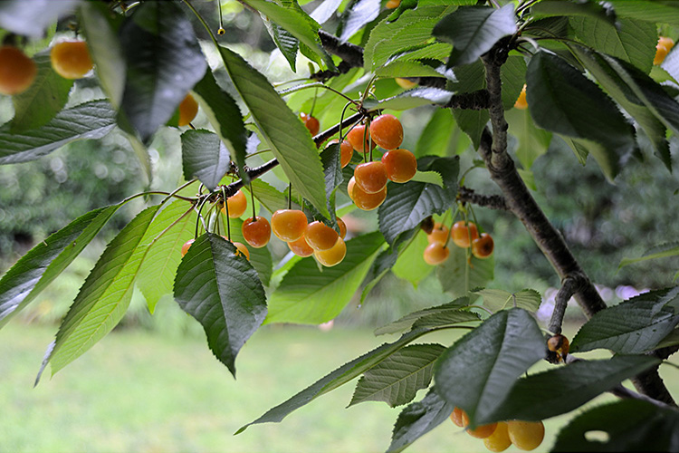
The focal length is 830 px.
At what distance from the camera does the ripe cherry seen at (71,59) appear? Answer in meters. 0.367 m.
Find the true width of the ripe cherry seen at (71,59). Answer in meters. 0.020 m.
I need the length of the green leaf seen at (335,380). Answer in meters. 0.117 m.
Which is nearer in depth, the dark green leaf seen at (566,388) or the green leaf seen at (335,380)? The dark green leaf.
